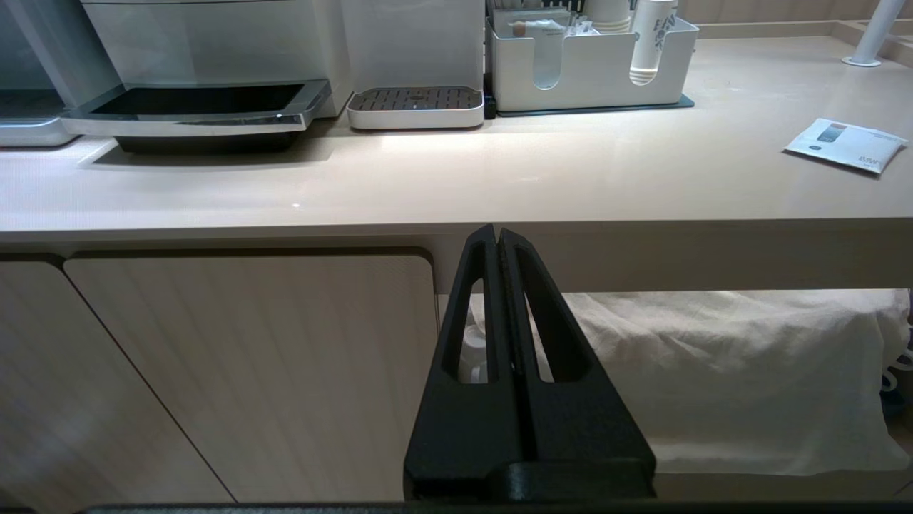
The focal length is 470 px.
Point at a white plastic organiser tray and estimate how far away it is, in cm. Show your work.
Pixel: (594, 84)
Edge pixels: (593, 35), (595, 107)
Span in the image = √((595 − 593)² + (107 − 35)²) = 72 px
Real span ≈ 9.7 cm
Distance from the camera = focal length × real span ÷ span in the image = 470 × 9.7 ÷ 72 = 63.3 cm
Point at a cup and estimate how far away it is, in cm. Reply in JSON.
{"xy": [654, 29], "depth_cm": 62.6}
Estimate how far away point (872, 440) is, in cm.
75.7
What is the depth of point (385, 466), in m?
0.767
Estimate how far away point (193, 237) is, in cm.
47.4
